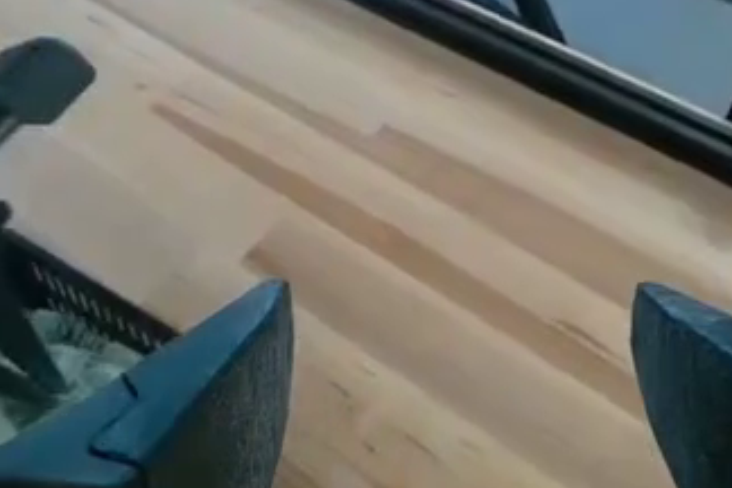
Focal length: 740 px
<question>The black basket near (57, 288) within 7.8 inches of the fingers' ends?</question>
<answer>No.</answer>
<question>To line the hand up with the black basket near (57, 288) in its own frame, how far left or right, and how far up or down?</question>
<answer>6.2 inches to the left, then 3.7 inches down.</answer>
